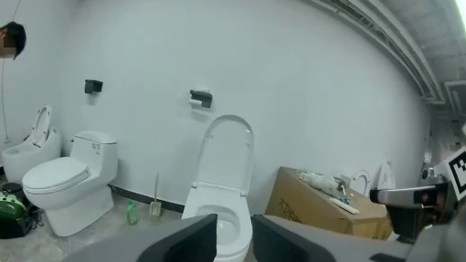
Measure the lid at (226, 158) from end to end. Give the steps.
Real size ≈ 49.9 cm
Edges: (221, 186), (234, 115)
Apparent size = √((234 − 221)² + (186 − 115)²) = 72 px
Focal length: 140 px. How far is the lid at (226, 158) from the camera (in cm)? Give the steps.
Depth = focal length × real size / apparent size = 140 × 49.9 / 72 = 97.0 cm
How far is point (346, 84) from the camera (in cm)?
113.8
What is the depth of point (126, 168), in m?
1.113
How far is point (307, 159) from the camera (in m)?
1.227
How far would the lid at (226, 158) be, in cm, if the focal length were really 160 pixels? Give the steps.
Depth = focal length × real size / apparent size = 160 × 49.9 / 72 = 110.9 cm
